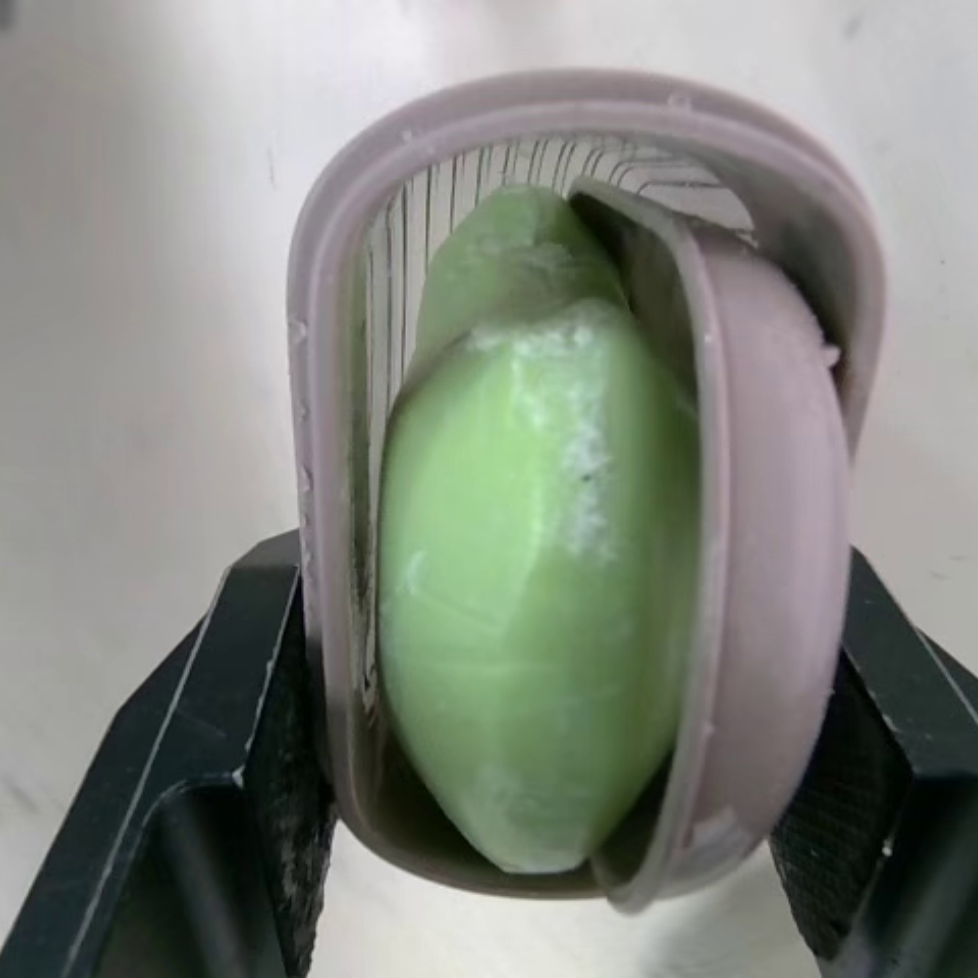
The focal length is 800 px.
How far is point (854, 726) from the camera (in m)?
0.063
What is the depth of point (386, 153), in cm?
6.2
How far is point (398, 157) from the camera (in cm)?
6.2
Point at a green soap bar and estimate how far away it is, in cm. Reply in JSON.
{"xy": [534, 591], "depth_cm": 5.5}
